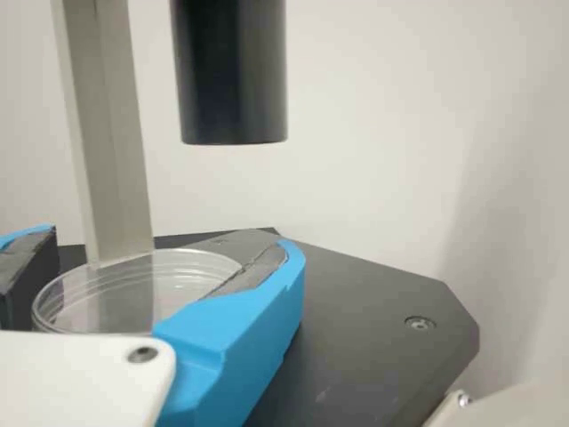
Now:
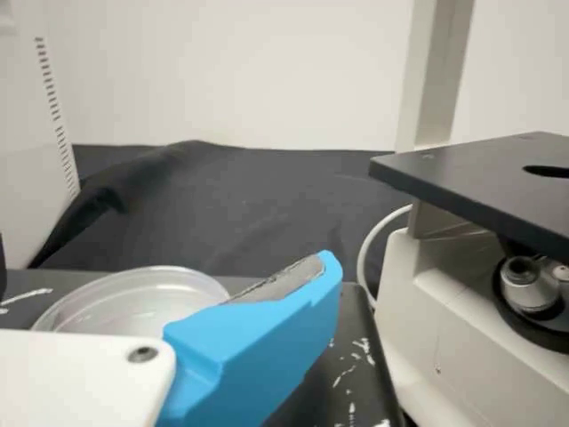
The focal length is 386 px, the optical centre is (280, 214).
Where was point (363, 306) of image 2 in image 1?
moved
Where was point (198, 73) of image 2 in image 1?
out of view
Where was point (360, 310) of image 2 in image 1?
moved
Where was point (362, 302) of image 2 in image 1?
moved
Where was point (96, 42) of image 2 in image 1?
out of view
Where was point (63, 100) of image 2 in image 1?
out of view
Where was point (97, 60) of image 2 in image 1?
out of view
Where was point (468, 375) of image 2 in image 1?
out of view
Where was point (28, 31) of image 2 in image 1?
out of view
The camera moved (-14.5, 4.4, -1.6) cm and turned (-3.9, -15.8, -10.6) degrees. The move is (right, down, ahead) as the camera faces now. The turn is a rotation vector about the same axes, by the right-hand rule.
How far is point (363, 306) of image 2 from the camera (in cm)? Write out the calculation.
In image 1: it moved, so can't triangulate
Estimated depth: about 19.5 cm
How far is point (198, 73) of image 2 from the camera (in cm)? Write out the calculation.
In image 1: out of view, so can't triangulate
Estimated depth: about 82.9 cm
